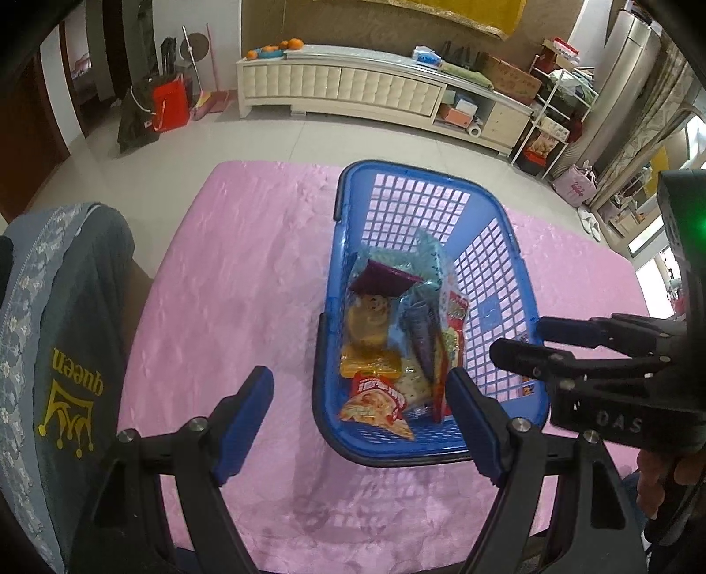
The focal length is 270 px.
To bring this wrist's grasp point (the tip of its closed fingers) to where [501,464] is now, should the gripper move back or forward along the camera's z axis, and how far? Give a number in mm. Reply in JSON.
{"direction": "back", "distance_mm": 74}

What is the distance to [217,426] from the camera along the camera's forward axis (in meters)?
0.069

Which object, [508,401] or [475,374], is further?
[475,374]

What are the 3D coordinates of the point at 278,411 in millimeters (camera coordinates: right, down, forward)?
(-77, 112, 241)

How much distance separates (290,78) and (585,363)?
1.547 meters

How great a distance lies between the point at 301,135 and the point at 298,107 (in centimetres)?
23.8

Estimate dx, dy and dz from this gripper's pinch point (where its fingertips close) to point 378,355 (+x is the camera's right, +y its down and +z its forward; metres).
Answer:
(0.021, 0.022, 0.128)

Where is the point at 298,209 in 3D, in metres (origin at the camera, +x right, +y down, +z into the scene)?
(-0.082, -0.123, 0.365)

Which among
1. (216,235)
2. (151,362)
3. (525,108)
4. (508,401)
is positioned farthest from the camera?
(525,108)

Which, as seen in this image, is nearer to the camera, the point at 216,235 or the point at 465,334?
the point at 465,334

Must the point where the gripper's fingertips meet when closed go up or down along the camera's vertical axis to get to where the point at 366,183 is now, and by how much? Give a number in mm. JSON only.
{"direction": "up", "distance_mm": 150}

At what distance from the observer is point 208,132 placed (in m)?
1.115

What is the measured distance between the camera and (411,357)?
26.4cm

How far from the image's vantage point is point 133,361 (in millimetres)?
228

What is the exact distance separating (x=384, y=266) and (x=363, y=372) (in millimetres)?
100

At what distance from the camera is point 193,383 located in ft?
0.772

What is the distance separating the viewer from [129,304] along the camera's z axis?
1.495ft

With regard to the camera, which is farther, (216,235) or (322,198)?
(322,198)

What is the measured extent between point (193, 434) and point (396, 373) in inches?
8.39

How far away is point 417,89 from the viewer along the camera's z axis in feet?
3.549

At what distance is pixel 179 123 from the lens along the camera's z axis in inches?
44.03

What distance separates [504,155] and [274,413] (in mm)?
1861

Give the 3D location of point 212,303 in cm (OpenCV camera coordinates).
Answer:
(-16.6, 0.8, 28.1)

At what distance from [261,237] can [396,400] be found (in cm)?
25.7

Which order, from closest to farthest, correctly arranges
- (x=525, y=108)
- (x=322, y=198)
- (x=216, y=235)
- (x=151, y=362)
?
(x=151, y=362)
(x=216, y=235)
(x=322, y=198)
(x=525, y=108)

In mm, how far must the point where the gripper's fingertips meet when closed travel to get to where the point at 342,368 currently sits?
134

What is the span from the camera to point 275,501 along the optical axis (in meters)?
0.195
